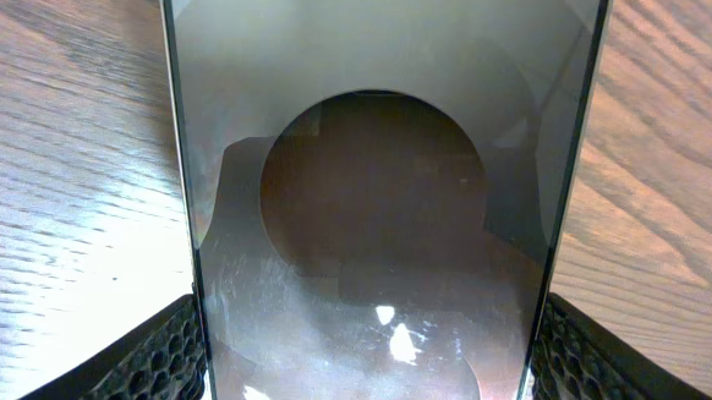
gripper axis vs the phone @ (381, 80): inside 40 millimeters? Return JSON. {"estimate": false}
